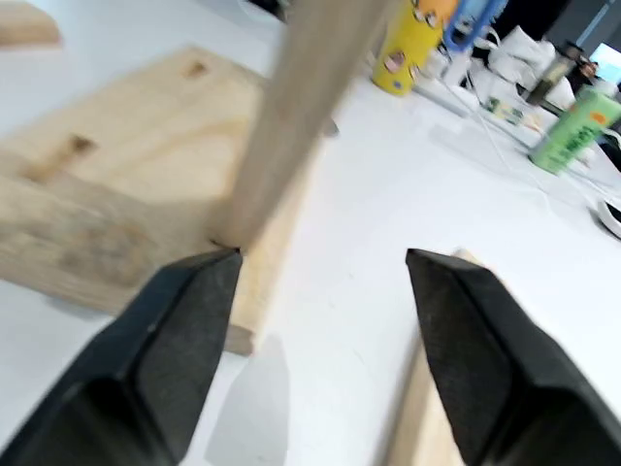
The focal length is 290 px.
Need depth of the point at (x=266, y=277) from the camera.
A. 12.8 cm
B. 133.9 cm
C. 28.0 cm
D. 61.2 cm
A
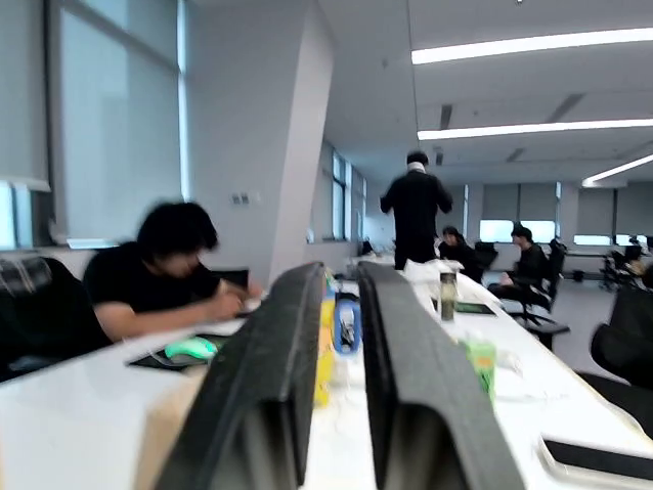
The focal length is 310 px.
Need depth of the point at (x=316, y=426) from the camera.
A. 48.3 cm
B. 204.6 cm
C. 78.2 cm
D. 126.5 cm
A
